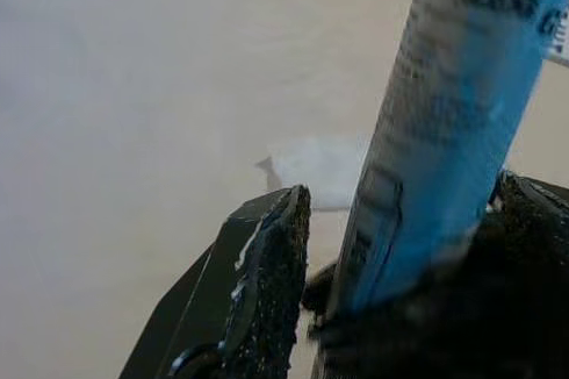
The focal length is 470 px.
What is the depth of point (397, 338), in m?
0.09
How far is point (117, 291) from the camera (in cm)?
25.1
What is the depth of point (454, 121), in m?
0.07
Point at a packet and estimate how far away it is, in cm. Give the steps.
Location: (473, 71)
Edge pixels: (395, 61), (523, 113)
Apparent size = √((523 - 395)² + (113 - 61)²) = 138 px
Actual size ≈ 2.2 cm
Depth = focal length · actual size / apparent size = 470 · 2.2 / 138 = 7.5 cm
